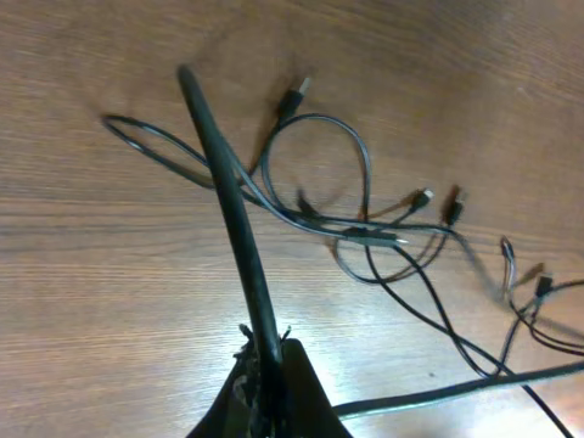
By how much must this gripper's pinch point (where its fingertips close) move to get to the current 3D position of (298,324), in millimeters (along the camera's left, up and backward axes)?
(-9, -53, -232)

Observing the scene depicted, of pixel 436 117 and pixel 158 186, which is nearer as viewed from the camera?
pixel 158 186

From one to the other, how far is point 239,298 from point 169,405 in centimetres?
9.5

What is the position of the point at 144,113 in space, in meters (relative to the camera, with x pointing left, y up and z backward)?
(0.088, 0.063, -0.233)

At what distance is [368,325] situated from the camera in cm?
36.5

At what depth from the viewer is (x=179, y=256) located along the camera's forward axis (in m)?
0.265

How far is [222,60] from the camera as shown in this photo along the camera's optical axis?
0.810 ft

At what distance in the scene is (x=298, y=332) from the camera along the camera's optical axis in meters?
0.329

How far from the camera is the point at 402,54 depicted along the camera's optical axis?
12.16 inches

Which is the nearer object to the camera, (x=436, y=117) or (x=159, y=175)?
(x=159, y=175)

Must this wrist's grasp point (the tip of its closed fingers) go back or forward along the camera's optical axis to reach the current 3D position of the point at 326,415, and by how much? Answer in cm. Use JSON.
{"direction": "back", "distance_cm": 3.4}

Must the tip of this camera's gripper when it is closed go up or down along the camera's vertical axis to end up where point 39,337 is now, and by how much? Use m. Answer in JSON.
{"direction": "down", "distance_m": 0.039}

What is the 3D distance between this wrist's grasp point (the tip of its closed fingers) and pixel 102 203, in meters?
0.183

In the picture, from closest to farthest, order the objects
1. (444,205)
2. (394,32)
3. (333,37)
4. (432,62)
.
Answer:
(333,37), (394,32), (432,62), (444,205)

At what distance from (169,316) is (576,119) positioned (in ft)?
1.517

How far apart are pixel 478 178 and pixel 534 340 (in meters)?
0.270

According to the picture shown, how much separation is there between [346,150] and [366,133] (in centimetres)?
2.2

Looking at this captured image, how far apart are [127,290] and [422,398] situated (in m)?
0.342

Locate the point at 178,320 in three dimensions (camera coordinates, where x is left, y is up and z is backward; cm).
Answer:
(8.0, -7.2, -27.6)

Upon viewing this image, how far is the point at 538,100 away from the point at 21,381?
0.495 meters

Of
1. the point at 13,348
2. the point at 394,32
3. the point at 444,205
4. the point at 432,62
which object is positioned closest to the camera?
the point at 13,348

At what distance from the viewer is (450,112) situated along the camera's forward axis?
34.7cm

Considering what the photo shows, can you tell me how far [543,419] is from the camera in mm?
586

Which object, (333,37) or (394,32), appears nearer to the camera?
(333,37)

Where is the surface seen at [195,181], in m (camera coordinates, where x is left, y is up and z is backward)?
(0.064, 0.024, -0.258)

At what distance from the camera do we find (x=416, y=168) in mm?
345

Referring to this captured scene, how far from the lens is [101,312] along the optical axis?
0.820 feet
